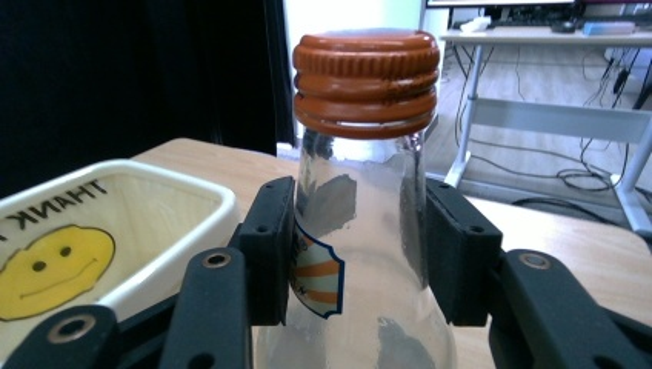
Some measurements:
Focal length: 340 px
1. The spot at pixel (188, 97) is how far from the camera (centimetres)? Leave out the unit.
159.4
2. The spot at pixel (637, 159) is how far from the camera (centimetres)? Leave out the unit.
146.3
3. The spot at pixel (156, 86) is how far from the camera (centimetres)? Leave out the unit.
146.6
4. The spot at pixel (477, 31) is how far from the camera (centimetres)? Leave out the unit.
131.8
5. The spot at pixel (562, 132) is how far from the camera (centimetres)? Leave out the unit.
155.3
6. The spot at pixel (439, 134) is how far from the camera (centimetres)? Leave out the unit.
229.0
